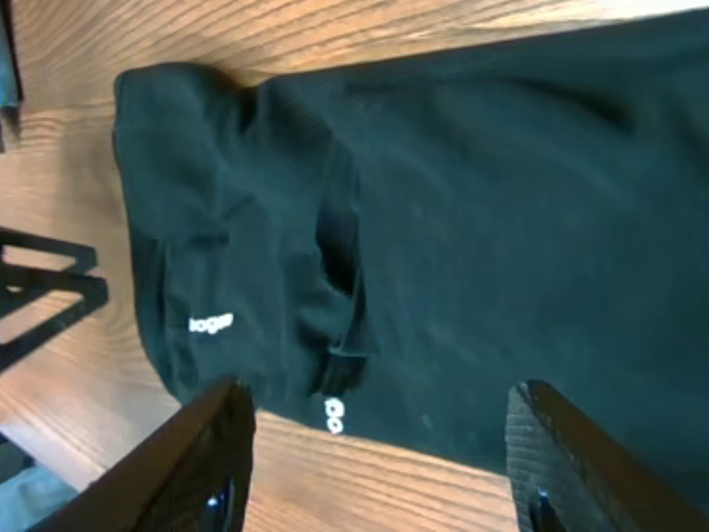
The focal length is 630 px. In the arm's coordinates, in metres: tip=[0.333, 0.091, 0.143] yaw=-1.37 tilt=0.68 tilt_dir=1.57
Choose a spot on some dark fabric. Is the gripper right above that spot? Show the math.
Dark fabric: pixel (586, 211)
Going straight down, the gripper lands at: (651, 192)
Gap right in the picture ≈ -0.020 m
Gap up in the picture ≈ -0.011 m
Picture right, in the arm's axes = (cos(yaw), sin(yaw)) = (cos(-1.37), sin(-1.37)) = (0.199, -0.980)
Picture up, in the arm's axes = (-sin(yaw), cos(yaw)) = (0.980, 0.199)
Move = gap right × picture right + gap up × picture up = -0.020 × (0.199, -0.980) + (-0.011) × (0.980, 0.199) = (-0.015, 0.017) m
New position = tip + move = (0.333, 0.091) + (-0.015, 0.017) = (0.318, 0.108) m
Distance to move = √((-0.015)² + 0.017²) = 0.023 m
Lined up (within 0.02 m)? 0.023 ≥ 0.02, so no
